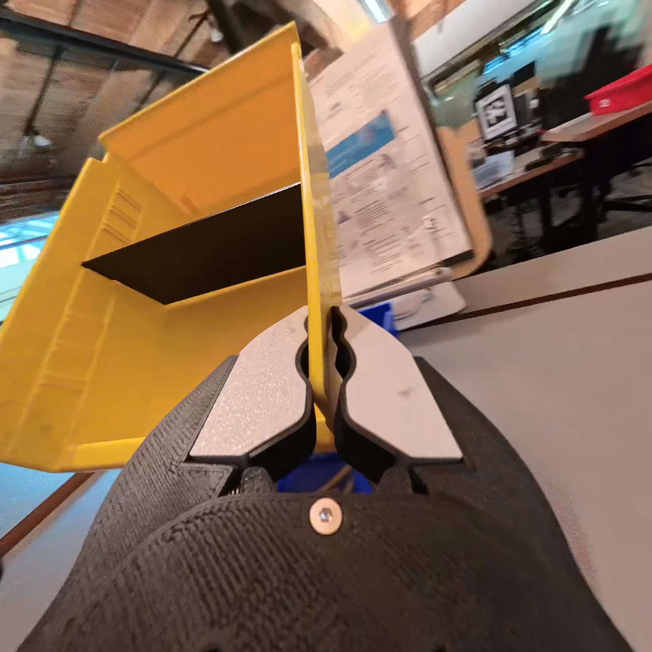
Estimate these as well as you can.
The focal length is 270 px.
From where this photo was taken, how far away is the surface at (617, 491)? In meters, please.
0.193 meters
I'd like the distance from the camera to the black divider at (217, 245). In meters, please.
0.213 meters
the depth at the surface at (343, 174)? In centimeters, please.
48.8 centimeters
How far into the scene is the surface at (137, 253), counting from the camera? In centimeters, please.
21.4 centimeters
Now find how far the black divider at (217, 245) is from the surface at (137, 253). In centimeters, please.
6.4 centimeters
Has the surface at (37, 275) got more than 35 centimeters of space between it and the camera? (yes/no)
no
